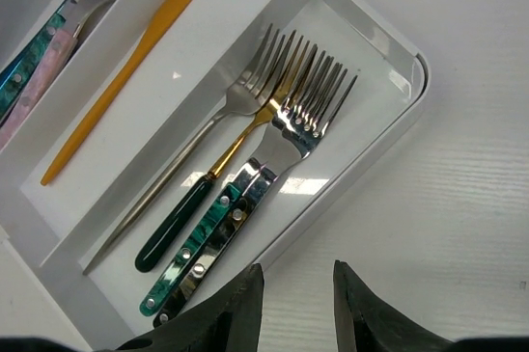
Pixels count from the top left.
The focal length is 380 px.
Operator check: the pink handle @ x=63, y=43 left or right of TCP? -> left
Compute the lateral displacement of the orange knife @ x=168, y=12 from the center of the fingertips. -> left 9.3 cm
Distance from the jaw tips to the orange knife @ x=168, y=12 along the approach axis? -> approximately 20.1 cm
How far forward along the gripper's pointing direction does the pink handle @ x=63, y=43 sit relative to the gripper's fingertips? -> approximately 18.6 cm
